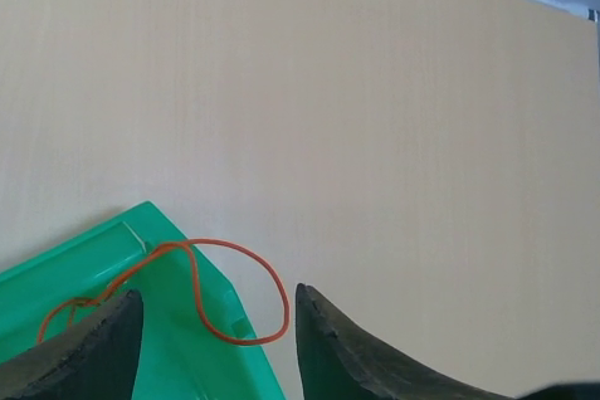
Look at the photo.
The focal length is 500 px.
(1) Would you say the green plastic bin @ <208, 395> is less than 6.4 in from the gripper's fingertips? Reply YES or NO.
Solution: YES
